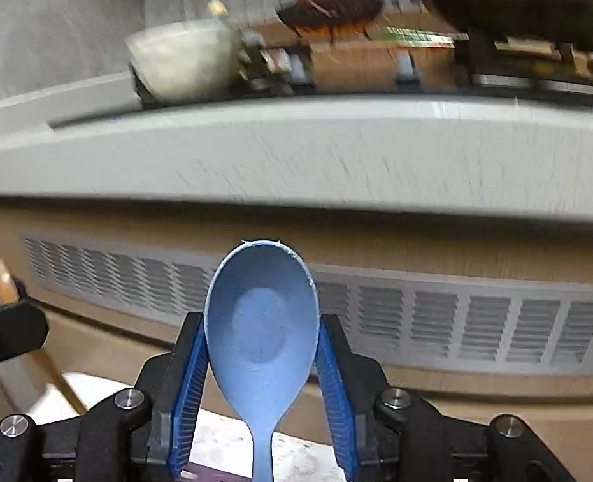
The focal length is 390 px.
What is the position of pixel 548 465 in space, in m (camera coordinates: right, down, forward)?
(0.056, 0.049, 0.062)

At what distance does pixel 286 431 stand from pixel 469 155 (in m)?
0.314

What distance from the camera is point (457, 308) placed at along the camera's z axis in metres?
0.248

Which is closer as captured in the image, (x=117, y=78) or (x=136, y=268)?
(x=136, y=268)

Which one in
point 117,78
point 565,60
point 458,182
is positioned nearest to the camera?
point 458,182

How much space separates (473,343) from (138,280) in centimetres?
28.6

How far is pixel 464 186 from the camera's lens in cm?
18.9

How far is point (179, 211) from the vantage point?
11.33 inches

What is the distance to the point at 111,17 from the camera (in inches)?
27.32

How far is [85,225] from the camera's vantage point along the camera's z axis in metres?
0.334

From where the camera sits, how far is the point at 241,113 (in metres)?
0.214

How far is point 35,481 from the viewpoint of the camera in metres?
0.057

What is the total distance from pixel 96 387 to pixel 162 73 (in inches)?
15.26

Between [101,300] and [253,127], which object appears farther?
[101,300]

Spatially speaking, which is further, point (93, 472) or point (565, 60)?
point (565, 60)

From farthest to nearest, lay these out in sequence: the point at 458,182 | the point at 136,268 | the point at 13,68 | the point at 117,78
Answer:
the point at 117,78, the point at 13,68, the point at 136,268, the point at 458,182

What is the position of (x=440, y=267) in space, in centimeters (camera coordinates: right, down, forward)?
(9.3, 1.8, 24.0)

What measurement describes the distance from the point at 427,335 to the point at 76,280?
0.350 metres

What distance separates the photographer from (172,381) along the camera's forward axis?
0.297 feet

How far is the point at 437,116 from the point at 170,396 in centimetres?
16.9

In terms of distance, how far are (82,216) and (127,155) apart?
122 millimetres

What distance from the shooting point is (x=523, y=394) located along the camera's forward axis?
26.0 cm

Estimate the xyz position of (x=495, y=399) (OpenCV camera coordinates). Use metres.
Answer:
(0.170, 0.134, 0.283)
